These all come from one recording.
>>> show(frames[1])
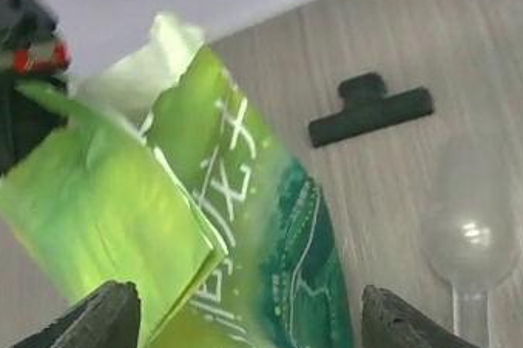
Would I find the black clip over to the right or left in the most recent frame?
Right
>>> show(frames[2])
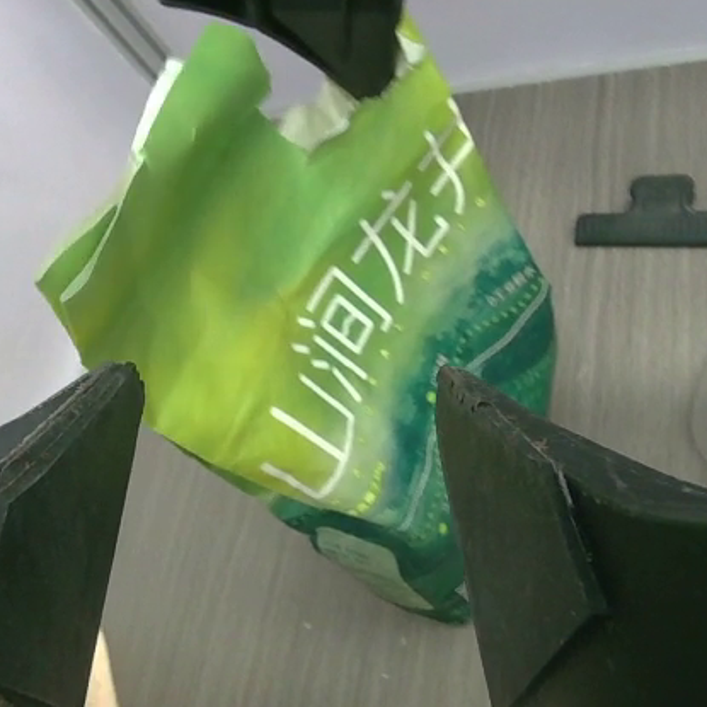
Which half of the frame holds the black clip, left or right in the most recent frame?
Right
